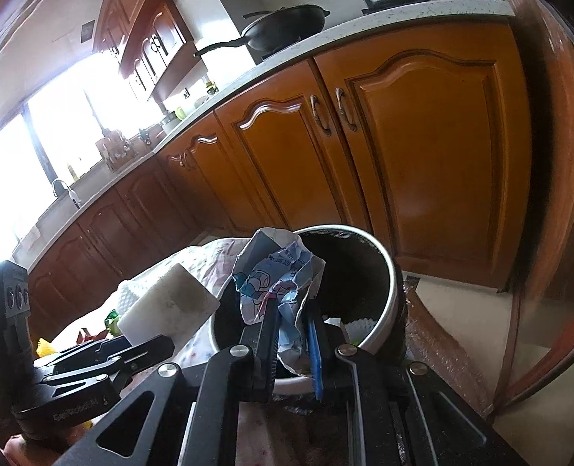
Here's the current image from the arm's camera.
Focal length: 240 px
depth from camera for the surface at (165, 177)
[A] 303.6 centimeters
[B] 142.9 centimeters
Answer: B
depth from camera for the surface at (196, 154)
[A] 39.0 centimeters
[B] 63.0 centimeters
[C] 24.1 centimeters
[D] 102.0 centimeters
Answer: D
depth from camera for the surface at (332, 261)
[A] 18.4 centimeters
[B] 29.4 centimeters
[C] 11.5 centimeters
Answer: B
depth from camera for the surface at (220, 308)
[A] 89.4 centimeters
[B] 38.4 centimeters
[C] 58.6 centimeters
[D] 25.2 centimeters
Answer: D
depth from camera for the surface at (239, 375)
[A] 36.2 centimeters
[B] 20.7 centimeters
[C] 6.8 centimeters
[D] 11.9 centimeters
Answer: C
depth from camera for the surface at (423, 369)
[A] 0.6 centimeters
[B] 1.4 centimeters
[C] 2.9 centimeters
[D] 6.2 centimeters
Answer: D
